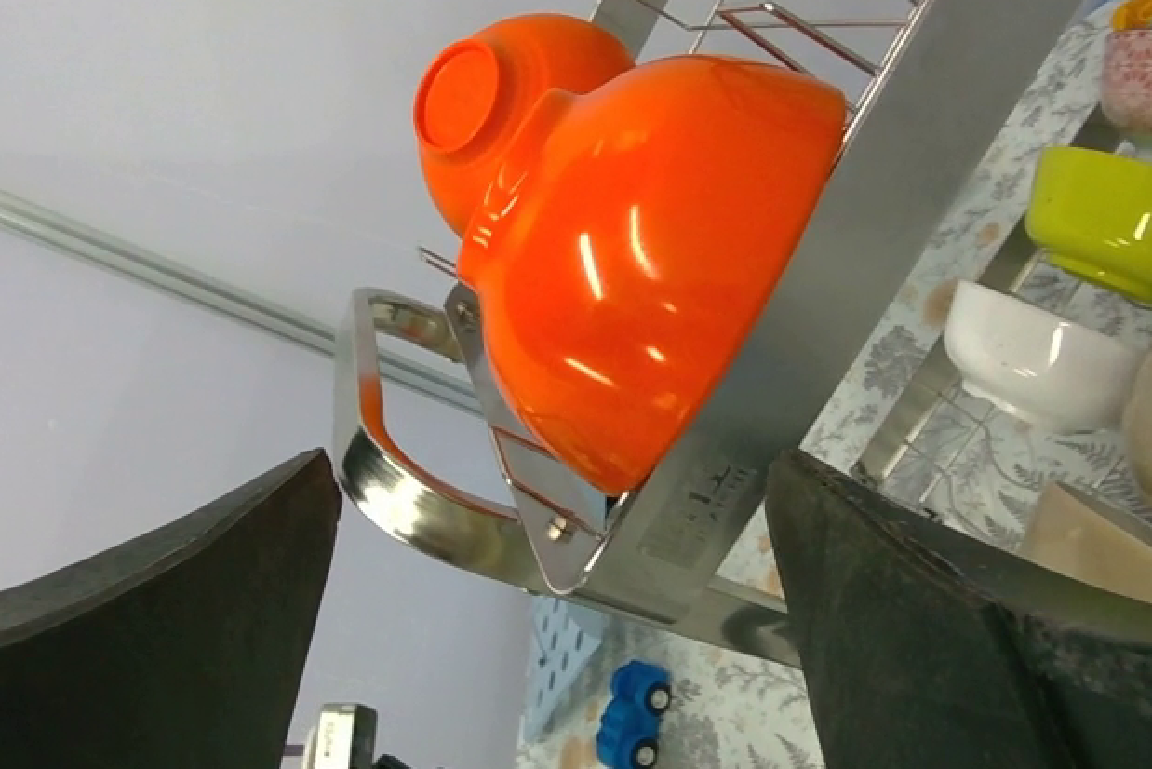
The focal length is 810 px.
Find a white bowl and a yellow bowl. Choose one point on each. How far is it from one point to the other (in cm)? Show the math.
White bowl: pixel (1037, 364), depth ≈ 37.8 cm
Yellow bowl: pixel (1130, 220), depth ≈ 36.0 cm
Offset across the image ≈ 7.2 cm
Depth offset = 37.8 − 36.0 = 1.8 cm
Distance = √(offset across the image² + depth offset²) = √(7.2² + 1.8²) = 7.4 cm
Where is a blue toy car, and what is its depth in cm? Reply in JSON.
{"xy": [642, 693], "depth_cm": 70.1}
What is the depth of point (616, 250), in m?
0.16
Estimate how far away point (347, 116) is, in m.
0.75
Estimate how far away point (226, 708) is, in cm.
9.9
